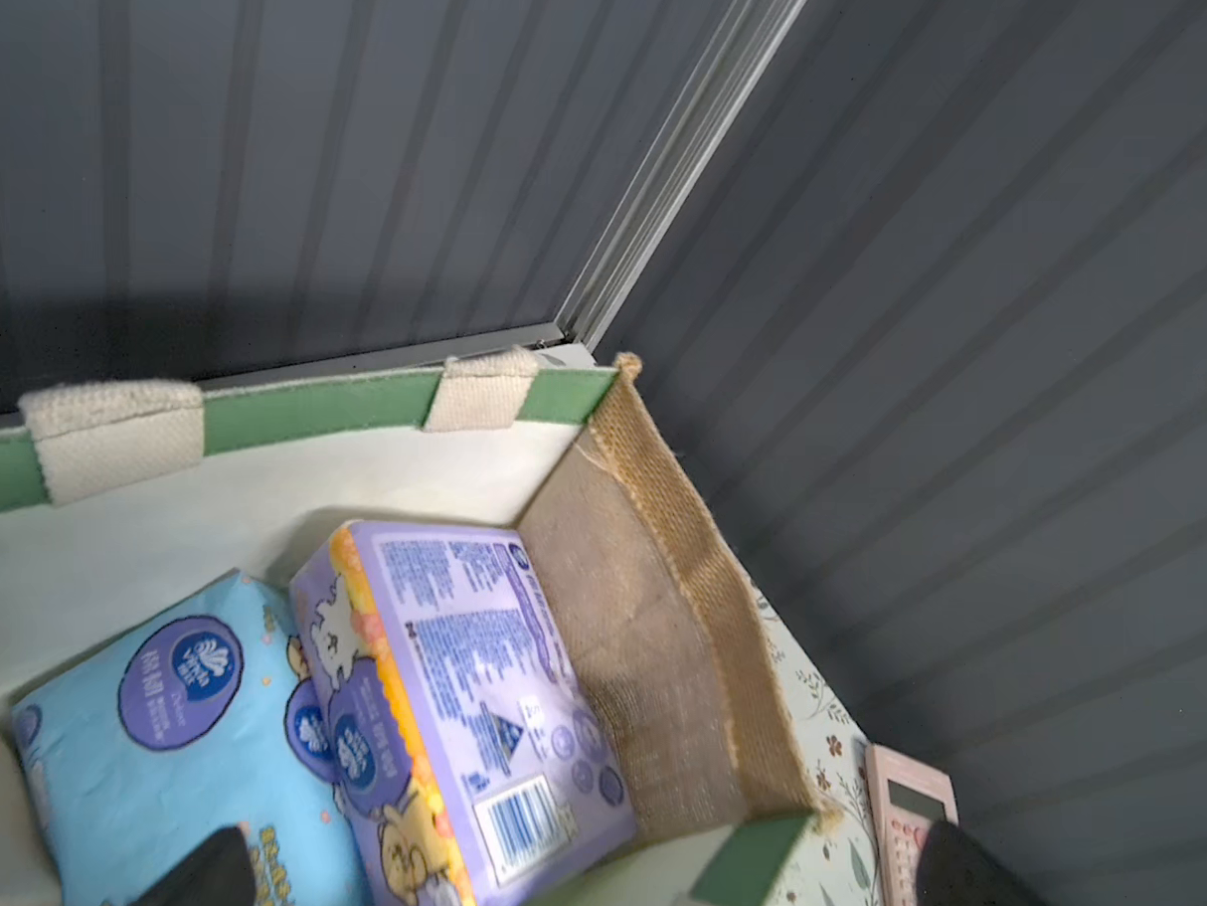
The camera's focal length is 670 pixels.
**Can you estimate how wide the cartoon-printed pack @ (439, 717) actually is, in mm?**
Maybe 103 millimetres.

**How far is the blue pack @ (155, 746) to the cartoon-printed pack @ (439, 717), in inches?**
Approximately 4 inches.

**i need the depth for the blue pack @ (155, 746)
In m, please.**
Somewhere near 0.23 metres.

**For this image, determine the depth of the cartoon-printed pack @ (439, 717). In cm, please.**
22 centimetres, roughly.

